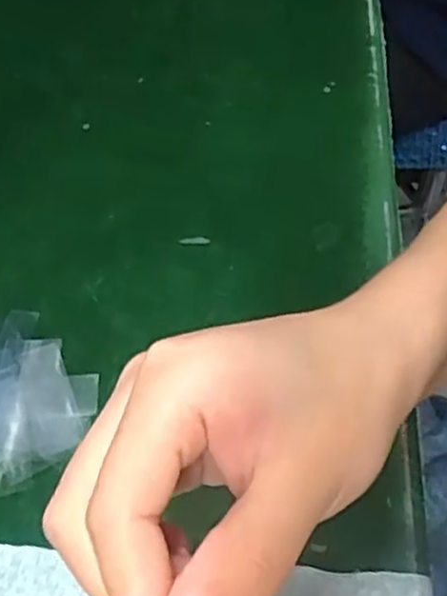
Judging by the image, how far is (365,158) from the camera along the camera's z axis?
1.323 ft

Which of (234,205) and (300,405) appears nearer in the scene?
(300,405)

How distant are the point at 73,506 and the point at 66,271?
7.97 inches

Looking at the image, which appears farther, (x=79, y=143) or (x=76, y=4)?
(x=76, y=4)

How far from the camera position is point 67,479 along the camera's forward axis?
0.596 feet

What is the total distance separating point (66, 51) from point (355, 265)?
266 mm

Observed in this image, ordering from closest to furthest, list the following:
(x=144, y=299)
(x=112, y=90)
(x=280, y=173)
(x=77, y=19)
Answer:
(x=144, y=299) → (x=280, y=173) → (x=112, y=90) → (x=77, y=19)

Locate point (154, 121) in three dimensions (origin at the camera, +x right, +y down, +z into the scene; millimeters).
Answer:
(-42, -109, 427)

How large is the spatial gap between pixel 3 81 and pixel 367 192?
25.7 cm

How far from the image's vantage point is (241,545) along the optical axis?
166 millimetres

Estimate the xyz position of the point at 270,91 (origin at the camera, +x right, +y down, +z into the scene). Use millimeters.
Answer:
(30, -135, 451)

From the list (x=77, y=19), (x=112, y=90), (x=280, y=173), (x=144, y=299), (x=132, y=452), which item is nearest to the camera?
(x=132, y=452)

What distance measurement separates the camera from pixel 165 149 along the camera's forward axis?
1.345ft

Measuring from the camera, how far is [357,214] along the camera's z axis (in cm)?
37.8

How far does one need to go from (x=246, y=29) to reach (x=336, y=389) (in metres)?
0.405

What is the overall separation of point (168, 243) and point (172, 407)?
20.9 centimetres

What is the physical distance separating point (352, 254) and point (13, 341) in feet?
0.572

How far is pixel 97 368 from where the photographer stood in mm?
330

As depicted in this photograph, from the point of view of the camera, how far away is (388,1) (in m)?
0.821

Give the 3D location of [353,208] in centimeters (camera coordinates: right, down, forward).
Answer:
(7.1, -4.9, 38.1)

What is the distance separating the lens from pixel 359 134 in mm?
413

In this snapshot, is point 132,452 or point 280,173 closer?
point 132,452

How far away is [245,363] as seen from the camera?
182 millimetres
